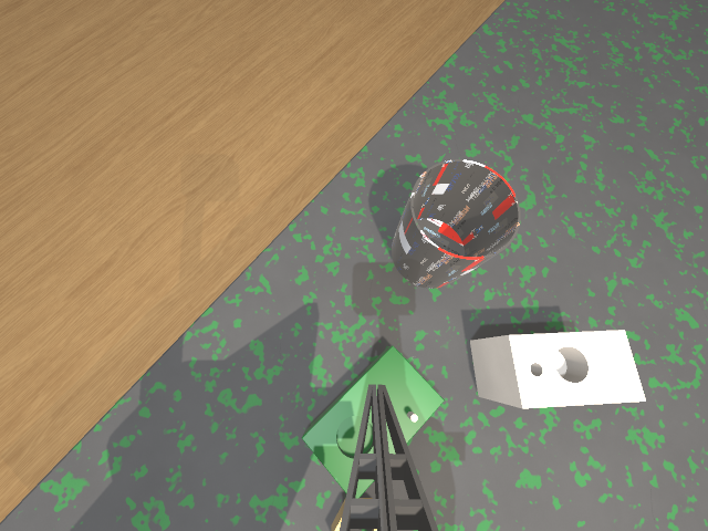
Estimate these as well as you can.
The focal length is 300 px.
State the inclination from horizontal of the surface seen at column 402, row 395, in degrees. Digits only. 0
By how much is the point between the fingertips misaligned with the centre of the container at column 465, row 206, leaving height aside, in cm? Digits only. 12.2
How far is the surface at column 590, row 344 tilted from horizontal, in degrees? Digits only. 0
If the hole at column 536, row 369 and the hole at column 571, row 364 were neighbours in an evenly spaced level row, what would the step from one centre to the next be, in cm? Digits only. 2.3
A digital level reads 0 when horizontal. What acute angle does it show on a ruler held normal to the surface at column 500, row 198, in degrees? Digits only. 0
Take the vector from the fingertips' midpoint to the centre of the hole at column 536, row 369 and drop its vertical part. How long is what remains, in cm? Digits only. 10.7
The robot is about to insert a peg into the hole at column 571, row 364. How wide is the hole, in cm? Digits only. 2.1
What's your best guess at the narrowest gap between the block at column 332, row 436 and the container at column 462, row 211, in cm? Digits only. 5.6
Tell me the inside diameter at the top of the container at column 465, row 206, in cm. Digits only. 6.7
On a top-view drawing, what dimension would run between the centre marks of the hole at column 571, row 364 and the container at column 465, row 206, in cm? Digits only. 11.5
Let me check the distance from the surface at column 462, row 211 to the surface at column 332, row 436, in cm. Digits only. 19.6
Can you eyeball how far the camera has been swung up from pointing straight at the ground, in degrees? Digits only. 17
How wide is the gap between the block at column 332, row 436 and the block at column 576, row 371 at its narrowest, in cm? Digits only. 3.4
